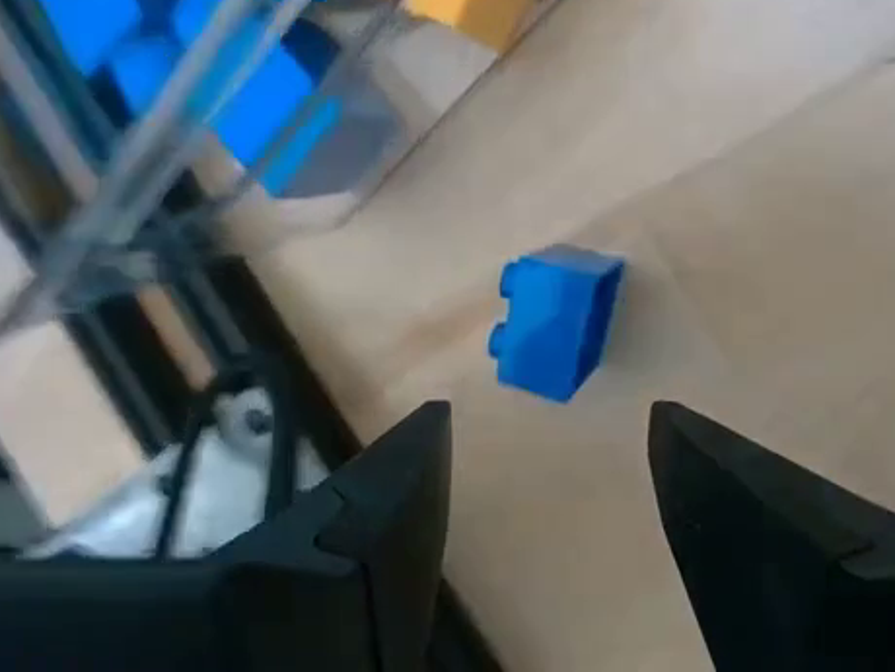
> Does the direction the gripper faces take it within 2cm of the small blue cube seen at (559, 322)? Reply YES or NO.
YES.
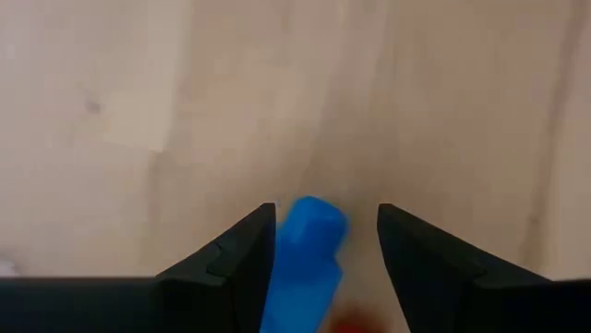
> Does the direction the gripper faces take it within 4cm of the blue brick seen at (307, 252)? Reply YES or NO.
YES.
